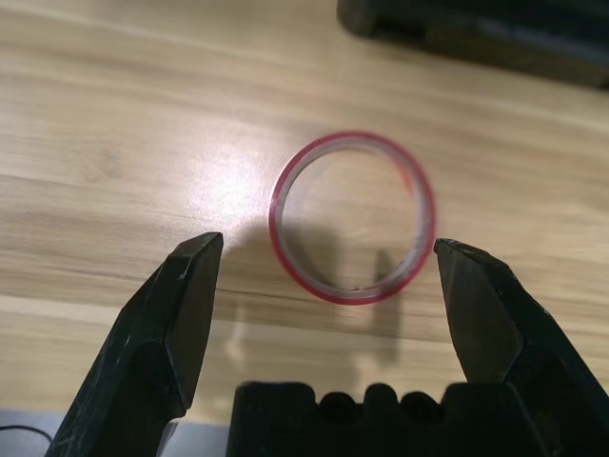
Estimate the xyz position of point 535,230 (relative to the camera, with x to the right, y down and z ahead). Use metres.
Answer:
(0.147, 0.000, 0.230)

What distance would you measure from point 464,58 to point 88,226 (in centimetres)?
23.0

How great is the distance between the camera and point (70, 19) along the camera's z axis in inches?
7.52

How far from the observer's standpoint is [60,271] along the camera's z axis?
0.625ft

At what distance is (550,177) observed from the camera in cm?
22.9

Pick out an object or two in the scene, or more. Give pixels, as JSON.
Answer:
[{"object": "red tape ring", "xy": [275, 220]}]

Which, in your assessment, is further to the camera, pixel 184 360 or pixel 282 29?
pixel 282 29

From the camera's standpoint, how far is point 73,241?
19.2cm

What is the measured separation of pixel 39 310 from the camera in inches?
7.43

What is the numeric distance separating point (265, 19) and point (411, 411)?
0.205 metres

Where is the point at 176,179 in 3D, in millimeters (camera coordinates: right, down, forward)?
(-64, -27, 199)

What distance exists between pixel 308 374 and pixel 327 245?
2.86 inches

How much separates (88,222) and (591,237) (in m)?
0.299

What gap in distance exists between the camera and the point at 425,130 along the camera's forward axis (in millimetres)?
217

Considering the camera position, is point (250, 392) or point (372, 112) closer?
point (250, 392)

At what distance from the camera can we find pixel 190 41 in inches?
7.81

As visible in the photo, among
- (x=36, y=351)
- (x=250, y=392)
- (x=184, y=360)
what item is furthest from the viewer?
(x=36, y=351)

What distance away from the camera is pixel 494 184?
0.225m
